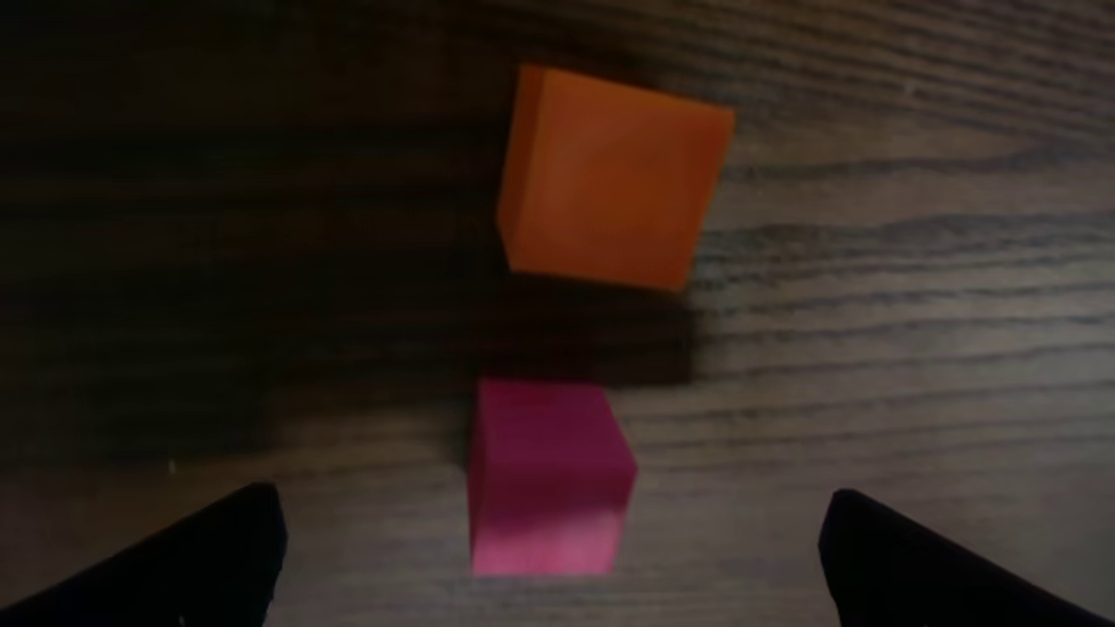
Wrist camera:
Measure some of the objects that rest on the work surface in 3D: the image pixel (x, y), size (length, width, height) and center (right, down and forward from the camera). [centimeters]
orange cube: [605, 182]; [2.6, 2.5, 2.7]; [0.5, -2.1, 8.5] cm
pink cube: [553, 471]; [2.6, 2.5, 2.7]; [-0.4, 2.9, 10.6] cm

